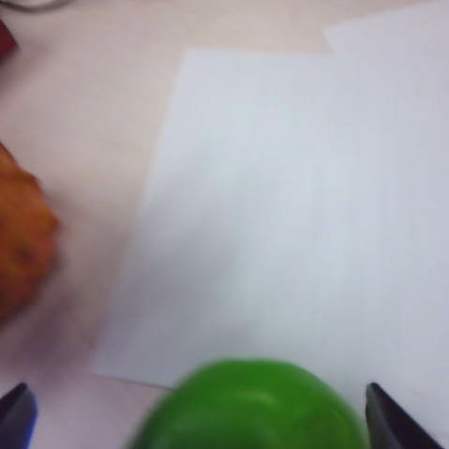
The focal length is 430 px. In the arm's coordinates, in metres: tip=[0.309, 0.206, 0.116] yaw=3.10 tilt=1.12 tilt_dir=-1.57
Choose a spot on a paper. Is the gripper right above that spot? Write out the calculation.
Paper: at (333, 224)
Going straight down, the gripper lands at: (237, 438)
Error right in the image ≈ 0.047 m
Error up in the image ≈ 0.096 m
Image right, in the arm's axes = (cos(yaw), sin(yaw)) = (cos(3.10), sin(3.10)) = (-0.999, 0.042)
Image up, in the arm's axes = (-sin(yaw), cos(yaw)) = (-0.042, -0.999)
Move = error right · image right + error up · image up = 0.047 · (-0.999, 0.042) + 0.096 · (-0.042, -0.999) = (-0.051, -0.094) m
Goal = tip + move = (0.309, 0.206) + (-0.051, -0.094) = (0.258, 0.112) m
Length of the move = √((-0.051)² + (-0.094)²) = 0.107 m
Lined up (within 0.02 m)? 0.107 ≥ 0.02, so no
